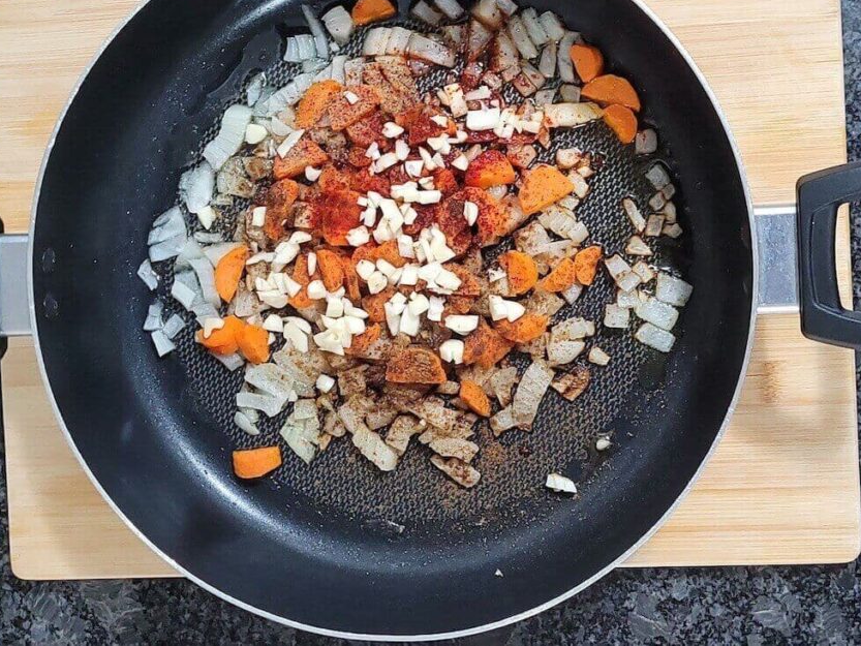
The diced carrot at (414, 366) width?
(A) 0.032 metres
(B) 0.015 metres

B

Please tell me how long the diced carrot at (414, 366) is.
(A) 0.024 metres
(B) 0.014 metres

A

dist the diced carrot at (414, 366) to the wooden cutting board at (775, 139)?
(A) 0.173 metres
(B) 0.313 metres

A

